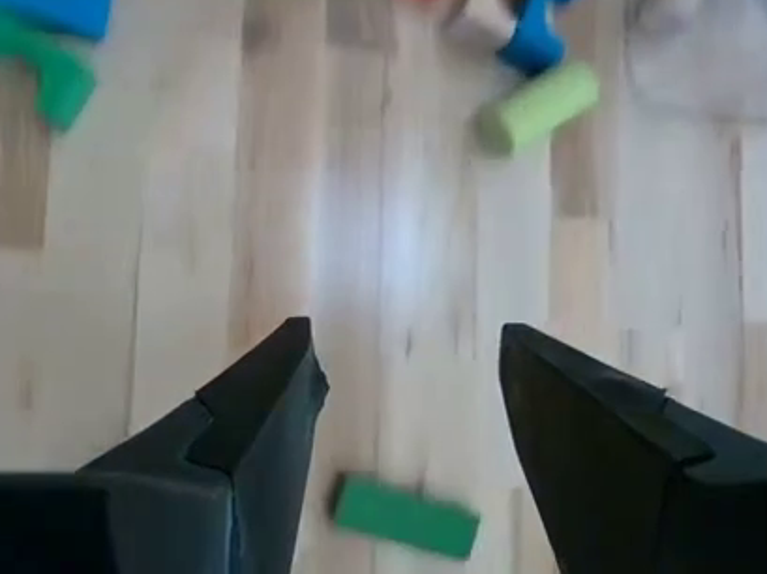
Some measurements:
breadth of the green bar (cm) = 2.6
length of the green bar (cm) = 7.8
